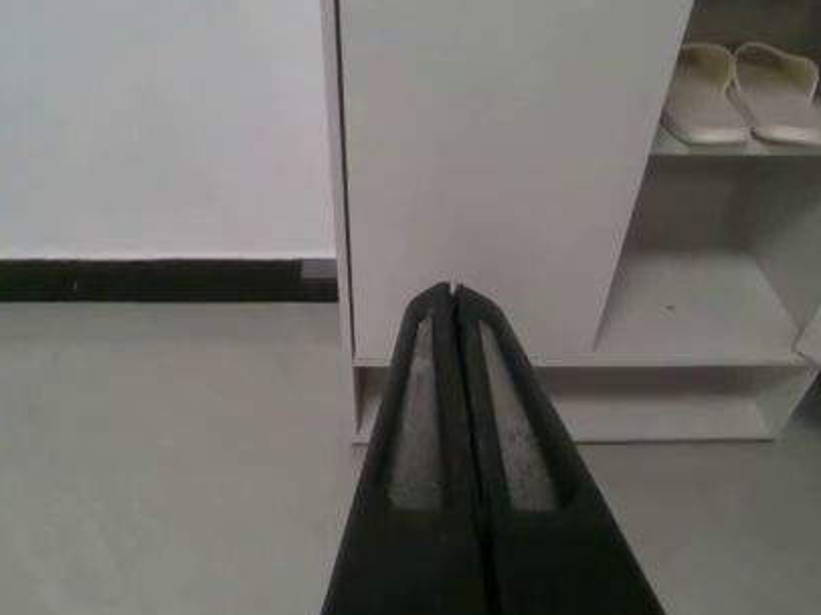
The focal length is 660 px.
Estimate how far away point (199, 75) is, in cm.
82.3
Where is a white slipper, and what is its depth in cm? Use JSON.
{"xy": [775, 75], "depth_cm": 72.9}
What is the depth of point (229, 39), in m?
0.80
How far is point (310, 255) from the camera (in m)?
1.02
